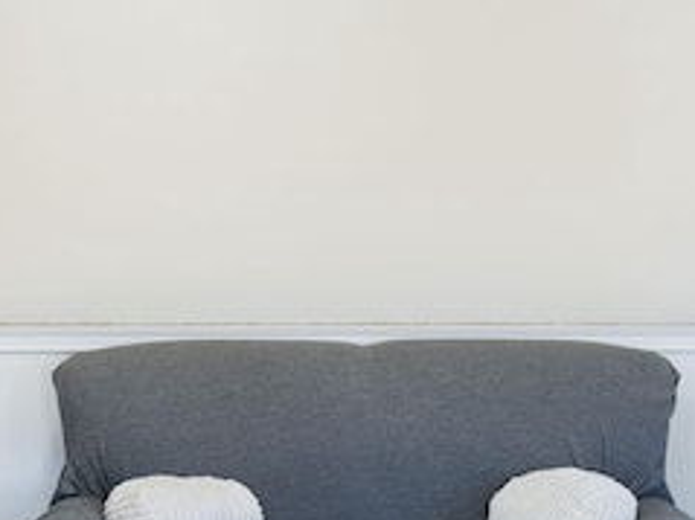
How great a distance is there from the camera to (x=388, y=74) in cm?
635

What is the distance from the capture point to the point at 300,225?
250 inches

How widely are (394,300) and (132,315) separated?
73cm

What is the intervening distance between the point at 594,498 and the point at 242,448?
76 centimetres

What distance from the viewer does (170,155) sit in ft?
20.8

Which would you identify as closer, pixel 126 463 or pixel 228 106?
pixel 126 463

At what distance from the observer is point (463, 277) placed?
635cm

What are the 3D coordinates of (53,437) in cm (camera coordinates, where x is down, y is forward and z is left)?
(40, 509, 66)

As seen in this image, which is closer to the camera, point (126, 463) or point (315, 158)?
point (126, 463)

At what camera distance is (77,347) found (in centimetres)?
510

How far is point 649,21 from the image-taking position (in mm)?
6343

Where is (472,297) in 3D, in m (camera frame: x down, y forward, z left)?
(0.11, 6.36, -0.34)

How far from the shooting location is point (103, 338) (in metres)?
5.11

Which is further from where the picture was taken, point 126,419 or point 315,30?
point 315,30

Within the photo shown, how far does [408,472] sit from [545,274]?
5.46 feet

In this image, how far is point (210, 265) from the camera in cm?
634

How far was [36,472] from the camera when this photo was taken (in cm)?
509

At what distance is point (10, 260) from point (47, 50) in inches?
23.2

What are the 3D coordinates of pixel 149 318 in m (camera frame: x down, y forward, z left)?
(0.16, 6.36, 0.55)

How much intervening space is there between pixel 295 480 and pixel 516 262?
5.72ft

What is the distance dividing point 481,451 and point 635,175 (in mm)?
1742
